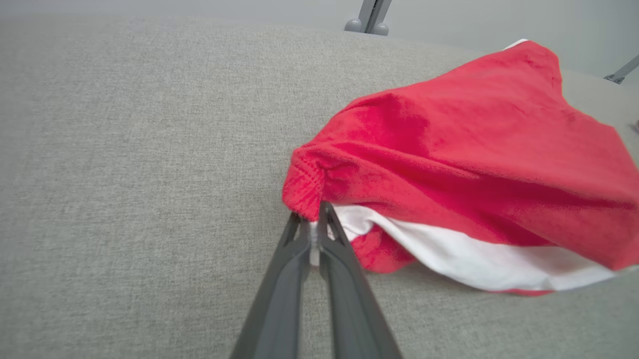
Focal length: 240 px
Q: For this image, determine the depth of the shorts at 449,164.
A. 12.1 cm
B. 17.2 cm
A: A.
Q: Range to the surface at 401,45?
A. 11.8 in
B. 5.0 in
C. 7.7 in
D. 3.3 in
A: A.
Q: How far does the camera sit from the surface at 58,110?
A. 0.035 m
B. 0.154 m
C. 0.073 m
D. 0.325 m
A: B.
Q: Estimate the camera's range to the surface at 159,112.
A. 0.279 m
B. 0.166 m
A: B.
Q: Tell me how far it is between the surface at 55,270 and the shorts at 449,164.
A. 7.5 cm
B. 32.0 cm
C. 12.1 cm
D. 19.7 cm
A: D.
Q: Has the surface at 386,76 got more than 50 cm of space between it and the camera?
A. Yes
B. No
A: B.
